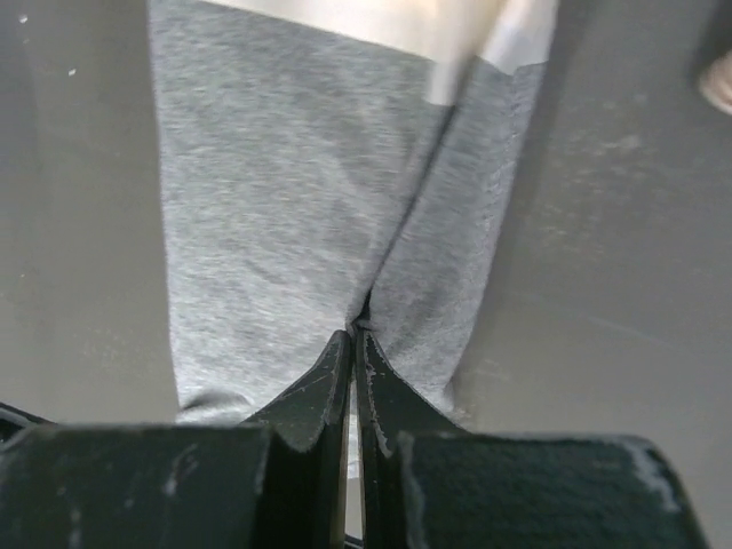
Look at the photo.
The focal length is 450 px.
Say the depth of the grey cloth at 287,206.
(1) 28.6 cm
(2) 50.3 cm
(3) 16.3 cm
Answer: 3
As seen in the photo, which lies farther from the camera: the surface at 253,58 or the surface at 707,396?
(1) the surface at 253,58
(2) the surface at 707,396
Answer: 2
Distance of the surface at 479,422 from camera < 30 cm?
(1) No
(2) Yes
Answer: 2
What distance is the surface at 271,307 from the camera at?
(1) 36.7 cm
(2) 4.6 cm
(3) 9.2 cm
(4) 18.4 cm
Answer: 4
